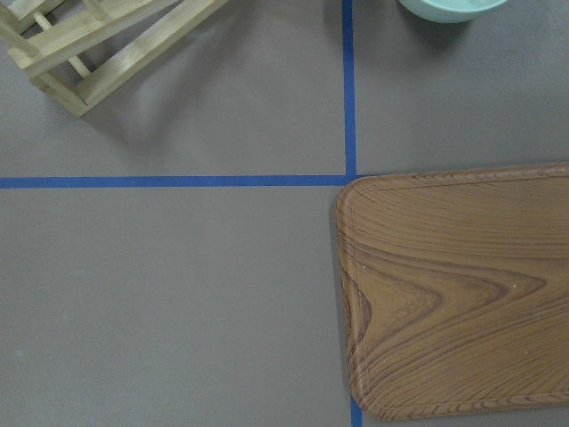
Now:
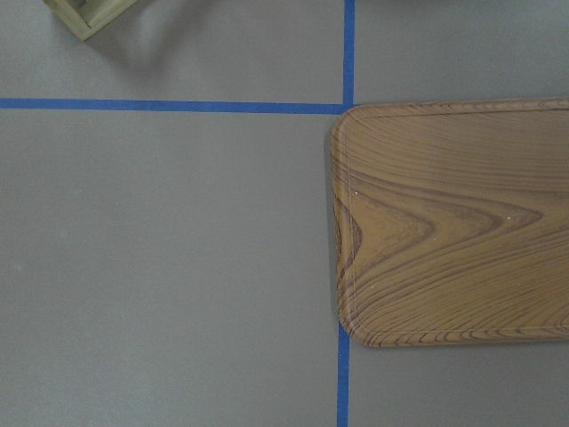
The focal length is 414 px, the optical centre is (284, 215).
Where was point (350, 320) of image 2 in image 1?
[363, 396]
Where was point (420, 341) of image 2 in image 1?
[433, 413]
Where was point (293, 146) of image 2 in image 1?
[298, 219]
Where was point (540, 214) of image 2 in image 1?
[544, 281]
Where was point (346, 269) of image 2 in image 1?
[357, 344]
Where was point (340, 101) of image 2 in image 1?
[343, 172]
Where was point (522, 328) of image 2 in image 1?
[531, 396]
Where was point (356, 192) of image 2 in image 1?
[363, 266]
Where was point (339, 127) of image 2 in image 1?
[343, 200]
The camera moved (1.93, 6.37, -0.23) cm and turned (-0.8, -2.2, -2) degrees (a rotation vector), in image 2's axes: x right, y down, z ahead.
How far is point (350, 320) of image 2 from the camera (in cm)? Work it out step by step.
Same point in image 1: (363, 396)
Lens distortion: small
Without the rotation = (363, 396) rotated by (0.8, 2.2, 2) degrees = (373, 393)
Parallax in y = 393 − 320 = 73 px
Pixels from centre = 393 − 215 = 178 px
Depth = (focal length × move down − pixels from centre × move ahead) / parallax = (414 × 6.37 − 178 × (-0.23)) / 73 = (2637.18 − (-40.94)) / 73 = 2678.12 / 73 = 36.7 cm
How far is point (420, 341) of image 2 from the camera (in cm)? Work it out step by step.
Same point in image 1: (433, 413)
Lens distortion: small
Without the rotation = (433, 413) rotated by (0.8, 2.2, 2) degrees = (443, 414)
Parallax in y = 414 − 341 = 73 px
Pixels from centre = 414 − 215 = 199 px
Depth = (focal length × move down − pixels from centre × move ahead) / parallax = (414 × 6.37 − 199 × (-0.23)) / 73 = (2637.18 − (-45.77)) / 73 = 2682.95 / 73 = 36.8 cm
